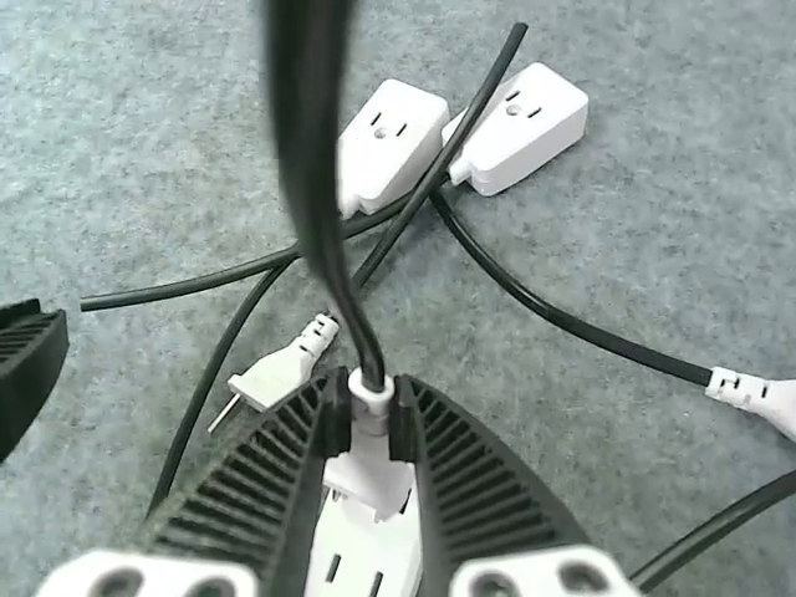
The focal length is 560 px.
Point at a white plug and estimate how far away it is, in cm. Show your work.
Pixel: (535, 115)
Endpoints: (450, 175), (575, 87)
Span in the image = √((575 − 450)² + (175 − 87)²) = 153 px
Real span ≈ 6.2 cm
Depth = focal length × real span ÷ span in the image = 560 × 6.2 ÷ 153 = 22.7 cm
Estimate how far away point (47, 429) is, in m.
0.234
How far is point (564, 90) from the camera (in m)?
0.234
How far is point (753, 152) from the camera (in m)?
0.228
